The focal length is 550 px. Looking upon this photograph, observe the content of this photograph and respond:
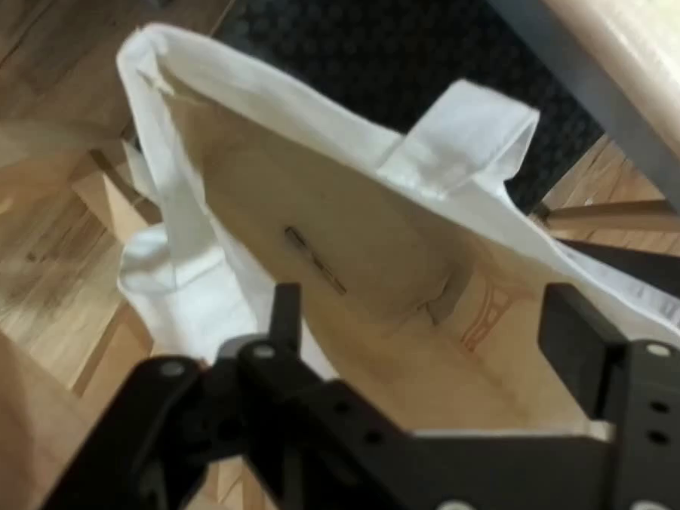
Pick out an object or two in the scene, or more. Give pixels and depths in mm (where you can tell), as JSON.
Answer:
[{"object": "bag", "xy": [290, 107], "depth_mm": 208}, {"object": "slim pen", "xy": [314, 261]}]

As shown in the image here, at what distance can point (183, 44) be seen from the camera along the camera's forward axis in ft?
0.65

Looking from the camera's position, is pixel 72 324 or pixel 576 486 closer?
pixel 576 486

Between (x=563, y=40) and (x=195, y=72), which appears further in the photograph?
(x=563, y=40)

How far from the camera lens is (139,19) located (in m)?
0.96

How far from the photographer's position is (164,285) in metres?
0.22

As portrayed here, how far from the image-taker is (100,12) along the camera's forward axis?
941mm

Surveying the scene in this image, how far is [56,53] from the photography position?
0.93m

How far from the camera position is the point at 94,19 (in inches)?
36.98

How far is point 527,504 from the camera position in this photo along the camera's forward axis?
3.24 inches

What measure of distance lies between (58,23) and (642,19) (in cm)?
93.9

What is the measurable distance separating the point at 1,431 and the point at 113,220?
30.5 cm

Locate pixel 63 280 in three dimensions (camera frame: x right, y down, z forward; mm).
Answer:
(-495, 45, 975)

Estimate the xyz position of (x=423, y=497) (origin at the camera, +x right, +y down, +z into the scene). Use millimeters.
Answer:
(11, 32, 72)

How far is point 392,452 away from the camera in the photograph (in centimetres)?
8.3

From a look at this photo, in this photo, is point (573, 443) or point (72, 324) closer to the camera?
point (573, 443)

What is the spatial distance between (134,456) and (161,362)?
30 millimetres

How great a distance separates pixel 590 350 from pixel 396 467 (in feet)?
0.30
